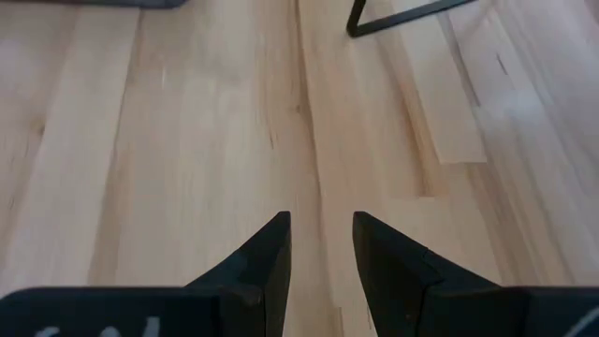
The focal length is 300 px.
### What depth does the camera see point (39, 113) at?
8 in

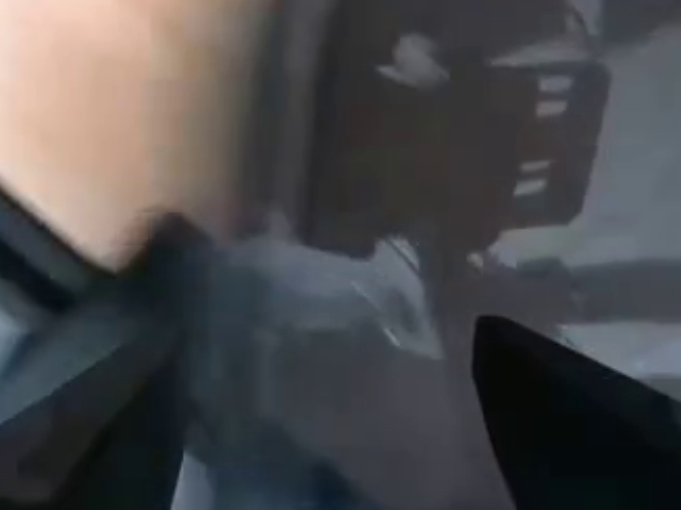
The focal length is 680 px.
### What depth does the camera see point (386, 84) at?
4 in

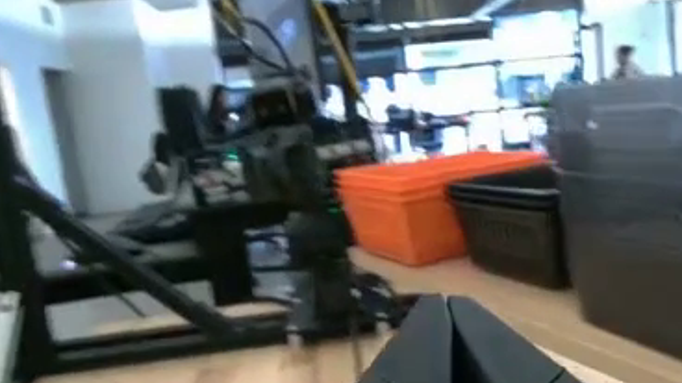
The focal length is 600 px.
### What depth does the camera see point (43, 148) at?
189 in

